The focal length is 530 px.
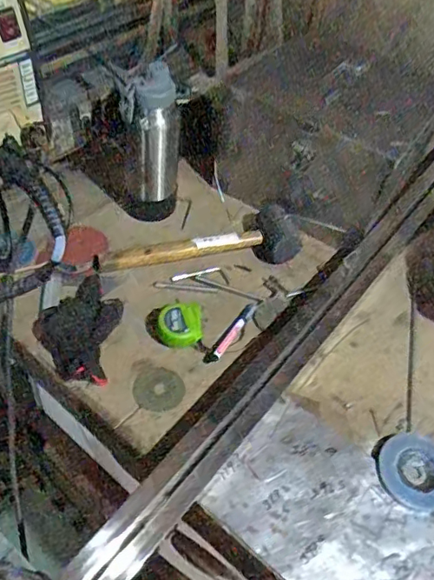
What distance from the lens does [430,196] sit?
3.333 ft

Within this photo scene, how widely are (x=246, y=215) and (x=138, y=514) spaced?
1.927 feet

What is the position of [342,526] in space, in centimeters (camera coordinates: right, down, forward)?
(14.9, 28.1, 62.1)

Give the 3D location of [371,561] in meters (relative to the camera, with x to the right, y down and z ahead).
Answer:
(0.177, 0.310, 0.598)

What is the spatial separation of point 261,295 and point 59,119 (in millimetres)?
434

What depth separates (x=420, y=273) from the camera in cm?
91.1

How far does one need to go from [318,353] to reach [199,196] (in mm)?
371

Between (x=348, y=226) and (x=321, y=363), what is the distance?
26.0cm

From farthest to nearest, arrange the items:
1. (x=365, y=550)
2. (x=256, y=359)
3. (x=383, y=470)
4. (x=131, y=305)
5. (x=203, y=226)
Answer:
(x=203, y=226), (x=131, y=305), (x=256, y=359), (x=383, y=470), (x=365, y=550)

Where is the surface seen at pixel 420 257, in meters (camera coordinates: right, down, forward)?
(0.357, -0.056, 0.932)

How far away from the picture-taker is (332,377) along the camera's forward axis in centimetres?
75.4

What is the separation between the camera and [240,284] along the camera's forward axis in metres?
0.855

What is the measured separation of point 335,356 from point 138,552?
384mm

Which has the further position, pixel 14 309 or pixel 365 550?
pixel 14 309

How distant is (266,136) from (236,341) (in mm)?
414

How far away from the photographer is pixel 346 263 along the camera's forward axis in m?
0.861

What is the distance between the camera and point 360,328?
0.816m

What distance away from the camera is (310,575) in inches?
22.97

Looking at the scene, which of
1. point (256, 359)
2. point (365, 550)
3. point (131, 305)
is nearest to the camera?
point (365, 550)

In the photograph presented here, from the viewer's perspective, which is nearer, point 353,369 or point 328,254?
point 353,369

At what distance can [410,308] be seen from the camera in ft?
2.817

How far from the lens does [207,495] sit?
634mm

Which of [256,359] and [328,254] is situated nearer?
[256,359]
